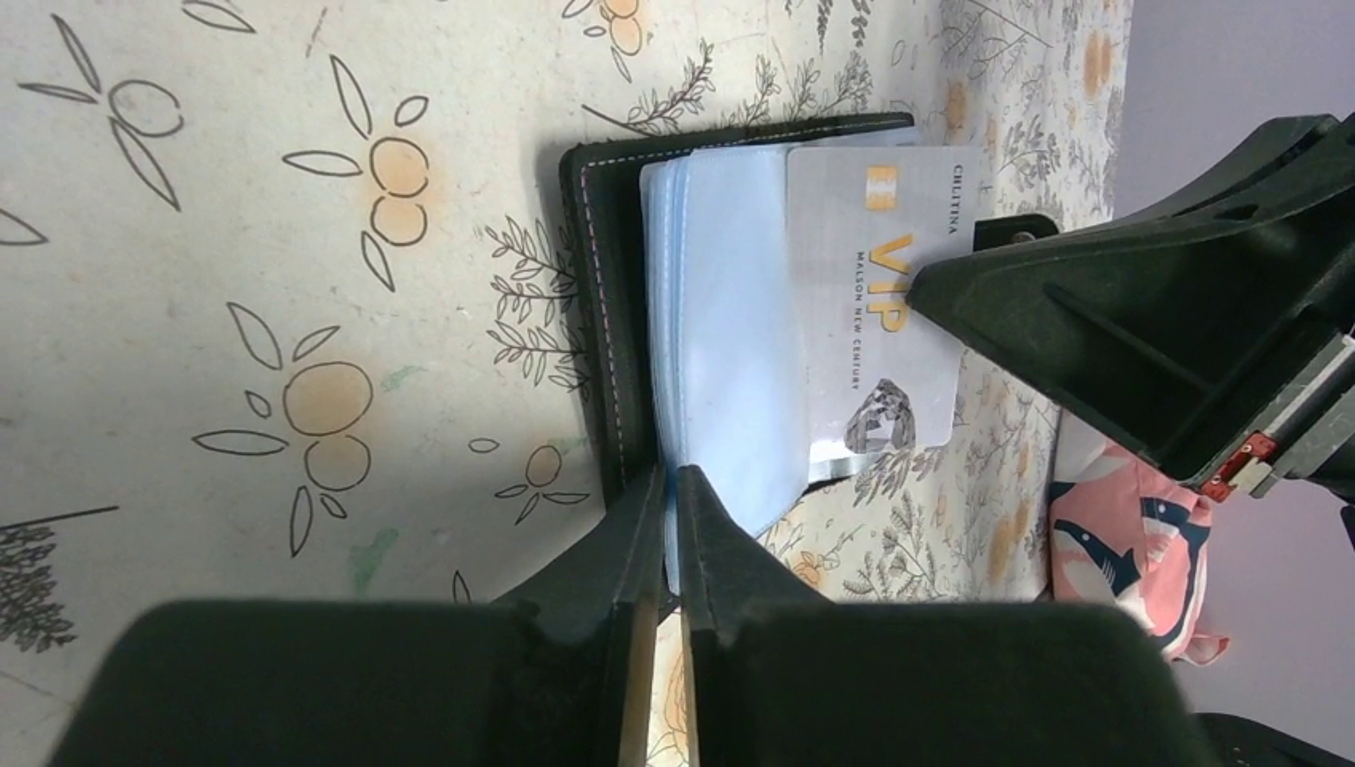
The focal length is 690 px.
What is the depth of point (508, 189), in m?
0.12
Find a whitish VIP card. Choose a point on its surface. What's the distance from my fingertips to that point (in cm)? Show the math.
Where the fingertips would meet: pixel (670, 477), depth: about 14.9 cm
Whitish VIP card: pixel (882, 203), depth: about 18.1 cm
Forward = object depth - fingertip depth = 18.1 - 14.9 = 3.2 cm
Right of the fingertips: about 5.5 cm
Down from the fingertips: about -6.8 cm
Distance = sqrt(forward^2 + right^2 + down^2) = sqrt(3.2^2 + 5.5^2 + (-6.8)^2) = 9.3 cm
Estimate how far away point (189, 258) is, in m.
0.09
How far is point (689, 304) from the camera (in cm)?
14.3
